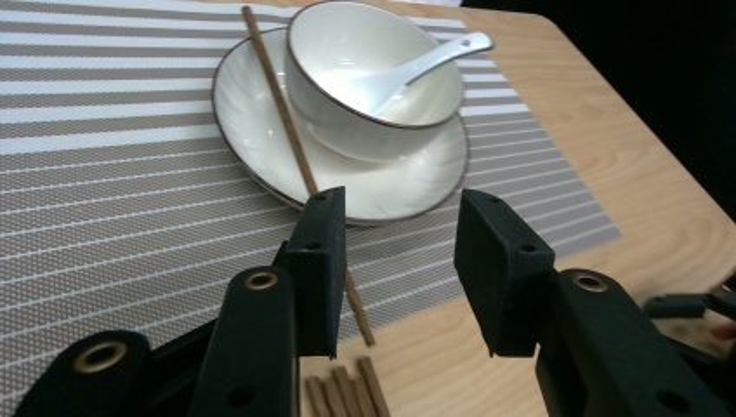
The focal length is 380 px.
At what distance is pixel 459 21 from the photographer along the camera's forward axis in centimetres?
45.0

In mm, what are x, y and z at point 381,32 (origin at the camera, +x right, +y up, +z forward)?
(9, 125, 266)

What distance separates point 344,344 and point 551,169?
260 millimetres

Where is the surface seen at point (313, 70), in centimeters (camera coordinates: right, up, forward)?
(-3.7, 9.4, 25.6)

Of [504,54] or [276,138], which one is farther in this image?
[504,54]

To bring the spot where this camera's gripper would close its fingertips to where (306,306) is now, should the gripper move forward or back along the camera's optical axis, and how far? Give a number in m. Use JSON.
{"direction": "back", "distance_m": 0.035}

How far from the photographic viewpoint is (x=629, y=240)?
1.095ft

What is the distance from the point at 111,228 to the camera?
0.200 metres

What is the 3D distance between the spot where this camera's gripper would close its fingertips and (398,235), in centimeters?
14.3

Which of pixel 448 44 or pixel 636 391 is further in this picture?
pixel 448 44

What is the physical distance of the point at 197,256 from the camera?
8.11 inches

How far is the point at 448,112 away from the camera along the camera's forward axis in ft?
0.779

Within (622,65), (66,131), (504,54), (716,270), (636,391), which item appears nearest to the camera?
(636,391)

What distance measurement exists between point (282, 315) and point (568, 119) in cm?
43.7

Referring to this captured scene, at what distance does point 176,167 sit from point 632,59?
3.990ft

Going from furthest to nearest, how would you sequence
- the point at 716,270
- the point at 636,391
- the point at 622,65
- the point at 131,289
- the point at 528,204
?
the point at 622,65 > the point at 716,270 > the point at 528,204 > the point at 131,289 > the point at 636,391

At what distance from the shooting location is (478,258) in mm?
92

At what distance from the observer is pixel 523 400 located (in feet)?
0.732

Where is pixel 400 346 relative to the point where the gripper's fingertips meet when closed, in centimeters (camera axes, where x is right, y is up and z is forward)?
(0.9, -7.1, 10.2)

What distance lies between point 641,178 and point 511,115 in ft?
0.521

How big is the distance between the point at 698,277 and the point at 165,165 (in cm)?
44.4

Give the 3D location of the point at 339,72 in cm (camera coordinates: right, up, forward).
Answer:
(-2.1, 9.7, 26.8)

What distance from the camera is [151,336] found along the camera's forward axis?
17.9cm

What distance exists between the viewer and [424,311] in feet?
0.762

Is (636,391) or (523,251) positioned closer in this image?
(636,391)

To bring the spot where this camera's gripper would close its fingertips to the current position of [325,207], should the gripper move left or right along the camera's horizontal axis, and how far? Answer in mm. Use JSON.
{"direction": "left", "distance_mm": 20}

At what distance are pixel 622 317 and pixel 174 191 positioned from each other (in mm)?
225
